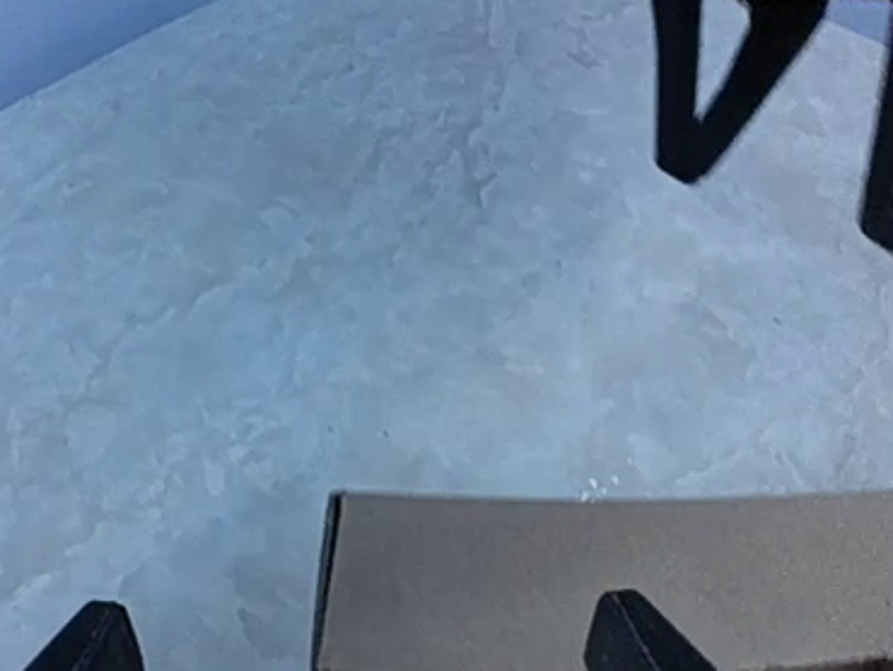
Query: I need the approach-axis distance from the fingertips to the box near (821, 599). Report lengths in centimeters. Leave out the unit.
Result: 4.0
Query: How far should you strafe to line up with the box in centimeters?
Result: 10.3 right
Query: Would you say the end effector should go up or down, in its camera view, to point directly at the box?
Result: down
